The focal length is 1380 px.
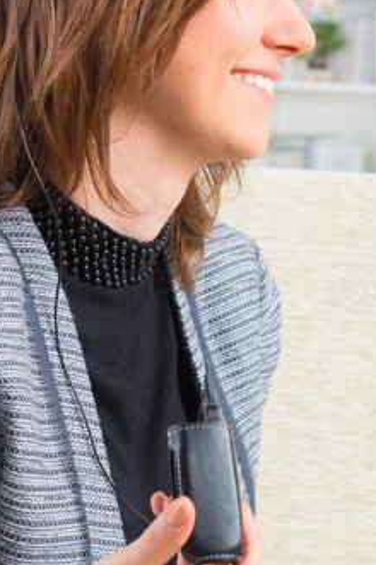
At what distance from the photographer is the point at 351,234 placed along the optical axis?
1388 millimetres

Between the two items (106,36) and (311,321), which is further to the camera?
(311,321)

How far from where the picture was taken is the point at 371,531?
1.36 metres

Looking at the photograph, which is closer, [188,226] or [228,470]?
[228,470]

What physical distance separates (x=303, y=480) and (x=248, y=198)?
295 millimetres

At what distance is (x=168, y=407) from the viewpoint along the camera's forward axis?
3.74 ft

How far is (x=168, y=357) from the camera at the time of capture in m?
1.17

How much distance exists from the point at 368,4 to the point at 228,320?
4.90m

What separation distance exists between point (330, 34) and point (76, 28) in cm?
484

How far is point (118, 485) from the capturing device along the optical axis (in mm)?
1067

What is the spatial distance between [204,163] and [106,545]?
0.31 m

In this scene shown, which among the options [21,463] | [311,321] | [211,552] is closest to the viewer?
[211,552]

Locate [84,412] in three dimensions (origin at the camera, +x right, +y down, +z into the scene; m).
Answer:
(-0.08, 0.10, 1.03)

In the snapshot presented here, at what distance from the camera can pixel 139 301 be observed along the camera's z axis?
115 cm

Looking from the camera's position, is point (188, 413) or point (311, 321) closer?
point (188, 413)

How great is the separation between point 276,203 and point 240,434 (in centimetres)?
30

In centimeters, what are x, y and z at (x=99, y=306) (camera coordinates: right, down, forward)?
(-7, 2, 111)

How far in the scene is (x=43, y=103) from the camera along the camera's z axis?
3.34ft

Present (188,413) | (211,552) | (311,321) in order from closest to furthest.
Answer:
(211,552) → (188,413) → (311,321)

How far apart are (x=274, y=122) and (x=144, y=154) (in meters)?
5.08

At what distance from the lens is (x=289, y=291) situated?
140 centimetres

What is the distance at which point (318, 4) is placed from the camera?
18.3 ft

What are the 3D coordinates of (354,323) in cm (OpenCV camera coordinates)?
(17, 4, 138)
